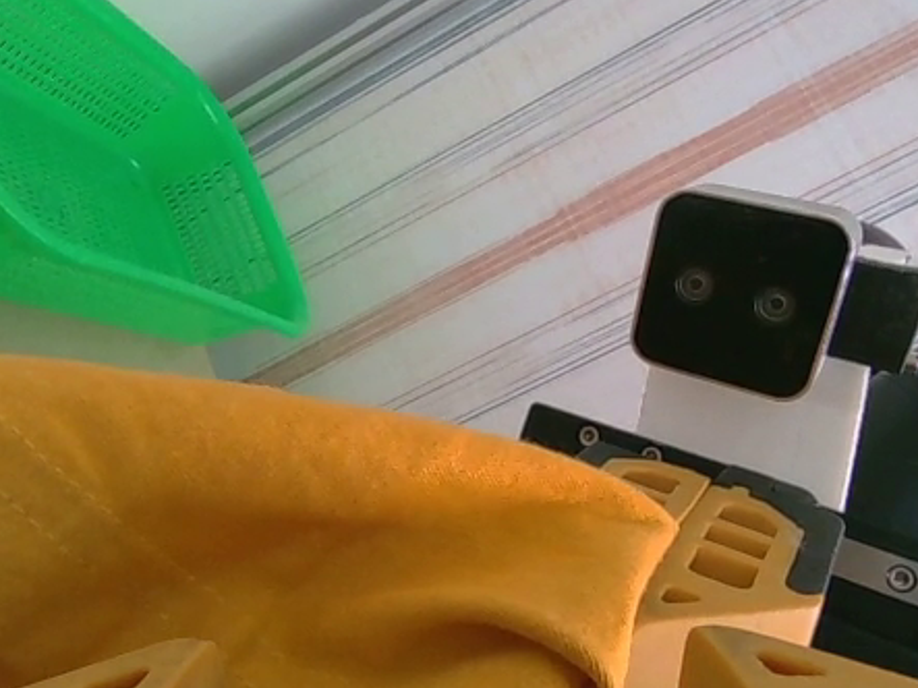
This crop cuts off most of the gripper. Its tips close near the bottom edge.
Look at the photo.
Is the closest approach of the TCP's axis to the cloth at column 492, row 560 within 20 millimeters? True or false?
true

